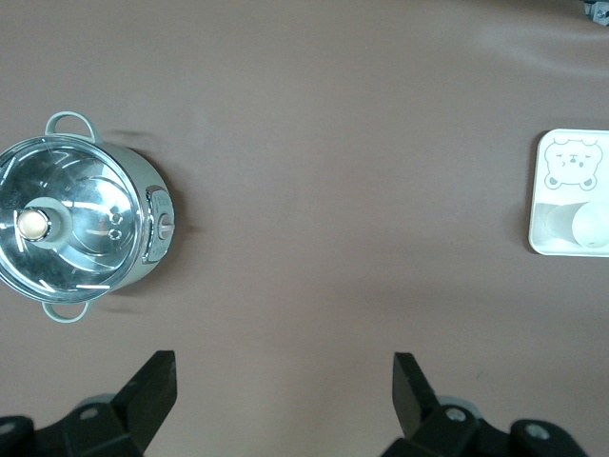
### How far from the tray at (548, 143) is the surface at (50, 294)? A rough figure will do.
847mm.

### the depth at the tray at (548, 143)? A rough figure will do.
642mm.

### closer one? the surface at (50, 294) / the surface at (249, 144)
The surface at (50, 294).

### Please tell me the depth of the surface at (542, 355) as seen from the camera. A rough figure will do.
685mm.

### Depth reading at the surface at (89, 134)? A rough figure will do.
642mm.

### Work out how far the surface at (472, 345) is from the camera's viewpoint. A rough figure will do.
682mm.

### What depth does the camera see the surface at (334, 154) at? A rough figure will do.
647mm.

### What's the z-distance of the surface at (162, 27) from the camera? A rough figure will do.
625mm.

